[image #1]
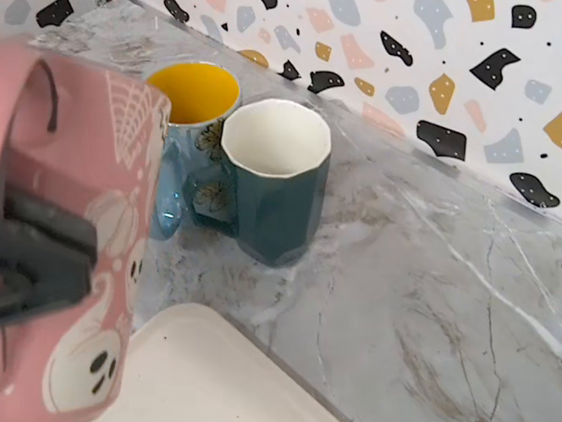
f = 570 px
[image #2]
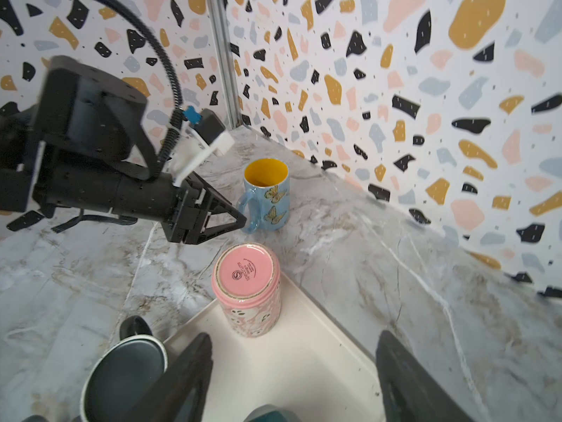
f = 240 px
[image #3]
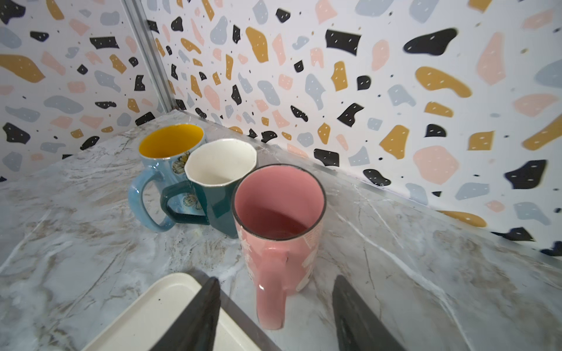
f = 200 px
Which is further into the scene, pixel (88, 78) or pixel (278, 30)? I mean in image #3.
Pixel (88, 78)
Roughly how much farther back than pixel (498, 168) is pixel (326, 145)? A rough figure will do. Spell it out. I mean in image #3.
Five inches
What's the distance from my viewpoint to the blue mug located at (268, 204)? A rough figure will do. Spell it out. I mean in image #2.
Seventeen inches
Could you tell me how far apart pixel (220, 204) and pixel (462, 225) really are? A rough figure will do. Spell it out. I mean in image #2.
Eighteen inches
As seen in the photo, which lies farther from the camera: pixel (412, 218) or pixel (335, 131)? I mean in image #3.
Pixel (335, 131)
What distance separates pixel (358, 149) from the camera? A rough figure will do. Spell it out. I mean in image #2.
Twenty-one inches
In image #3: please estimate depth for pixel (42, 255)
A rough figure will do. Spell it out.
Eleven inches
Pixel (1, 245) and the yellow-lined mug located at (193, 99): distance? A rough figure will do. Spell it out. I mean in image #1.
Fifteen inches
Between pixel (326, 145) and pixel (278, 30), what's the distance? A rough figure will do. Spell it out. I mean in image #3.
Eight inches
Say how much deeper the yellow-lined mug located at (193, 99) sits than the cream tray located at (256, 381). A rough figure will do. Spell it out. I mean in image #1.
Three inches
